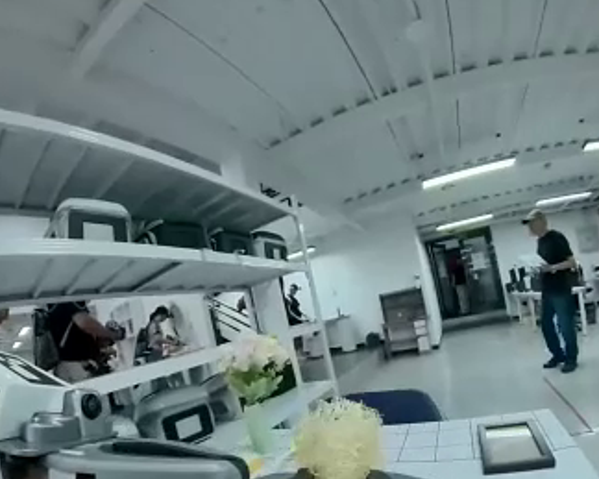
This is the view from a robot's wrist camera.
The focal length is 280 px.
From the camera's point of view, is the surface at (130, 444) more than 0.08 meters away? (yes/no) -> yes
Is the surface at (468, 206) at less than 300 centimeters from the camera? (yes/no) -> no
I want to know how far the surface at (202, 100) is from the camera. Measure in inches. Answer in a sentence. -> Along the camera's viewing axis, the surface at (202, 100) is 91 inches out.
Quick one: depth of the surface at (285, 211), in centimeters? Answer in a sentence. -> The camera is separated from the surface at (285, 211) by 206 centimeters.
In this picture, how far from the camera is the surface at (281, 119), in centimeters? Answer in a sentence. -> In this image, the depth of the surface at (281, 119) is roughly 271 centimeters.
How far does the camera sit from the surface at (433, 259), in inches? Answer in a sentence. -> Along the camera's viewing axis, the surface at (433, 259) is 186 inches out.
